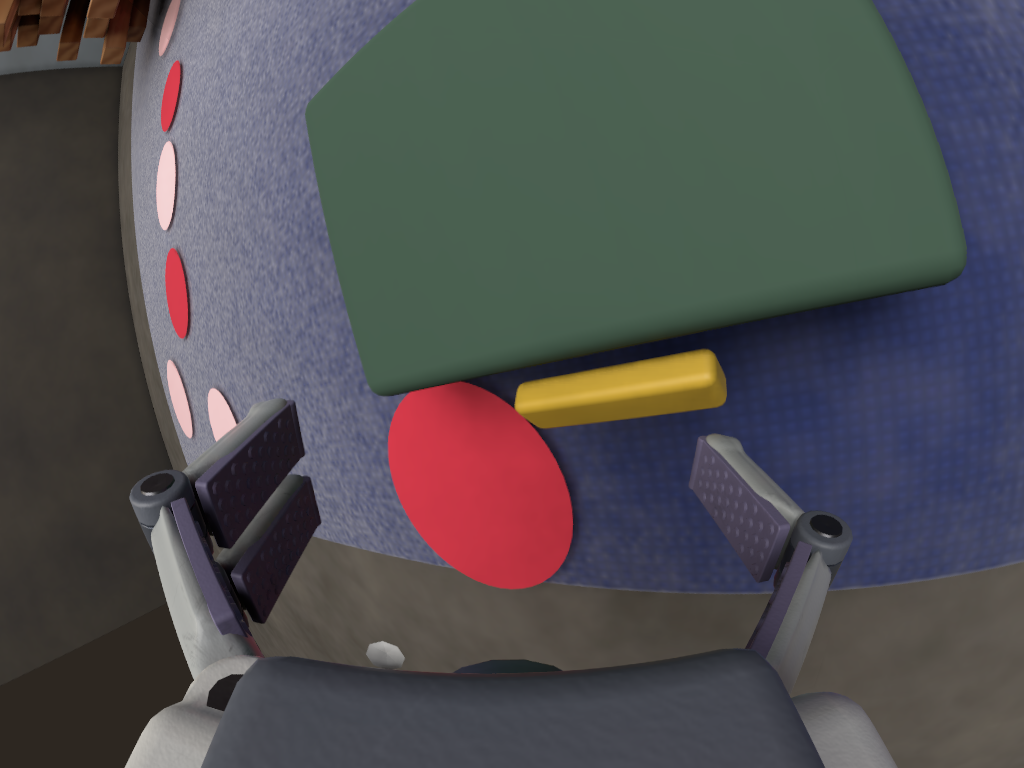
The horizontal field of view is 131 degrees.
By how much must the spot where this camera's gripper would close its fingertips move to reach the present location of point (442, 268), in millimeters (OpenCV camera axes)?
(-25, -71, 43)

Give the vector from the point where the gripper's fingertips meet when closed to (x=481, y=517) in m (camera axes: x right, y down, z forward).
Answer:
(-0.018, 0.068, 0.169)

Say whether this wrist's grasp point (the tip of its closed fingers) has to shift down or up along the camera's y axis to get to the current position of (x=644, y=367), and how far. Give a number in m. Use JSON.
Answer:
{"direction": "up", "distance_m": 0.030}

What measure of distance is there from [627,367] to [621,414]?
0.064ft

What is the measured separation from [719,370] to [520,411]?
0.251ft

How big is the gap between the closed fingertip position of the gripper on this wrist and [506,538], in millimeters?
180

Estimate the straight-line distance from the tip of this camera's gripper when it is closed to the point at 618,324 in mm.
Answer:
58

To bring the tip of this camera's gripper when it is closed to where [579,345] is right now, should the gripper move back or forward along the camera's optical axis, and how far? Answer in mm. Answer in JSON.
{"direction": "forward", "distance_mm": 21}

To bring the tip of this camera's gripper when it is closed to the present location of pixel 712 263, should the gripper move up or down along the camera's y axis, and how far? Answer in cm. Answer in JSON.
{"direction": "up", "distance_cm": 6.0}

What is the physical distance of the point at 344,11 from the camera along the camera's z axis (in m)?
0.258

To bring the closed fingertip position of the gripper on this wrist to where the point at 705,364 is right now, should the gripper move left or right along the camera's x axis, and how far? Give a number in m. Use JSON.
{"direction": "right", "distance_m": 0.064}

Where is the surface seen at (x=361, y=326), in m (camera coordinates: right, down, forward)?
(-0.075, -0.028, 0.212)

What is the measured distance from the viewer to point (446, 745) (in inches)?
0.61

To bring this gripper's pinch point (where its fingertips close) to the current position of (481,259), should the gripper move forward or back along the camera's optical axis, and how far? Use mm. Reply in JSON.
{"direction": "forward", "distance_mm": 32}

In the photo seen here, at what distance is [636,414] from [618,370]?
0.061 ft

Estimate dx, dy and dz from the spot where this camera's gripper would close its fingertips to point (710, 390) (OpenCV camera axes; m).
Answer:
(0.066, -0.023, 0.002)

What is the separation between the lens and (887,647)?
16.9 centimetres

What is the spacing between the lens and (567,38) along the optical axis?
11.9cm

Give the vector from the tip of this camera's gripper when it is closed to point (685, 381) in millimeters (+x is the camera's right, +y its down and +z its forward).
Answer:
(58, -25, 3)

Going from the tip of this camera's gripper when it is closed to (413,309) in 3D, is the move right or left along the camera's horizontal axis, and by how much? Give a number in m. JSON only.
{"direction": "left", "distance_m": 0.039}
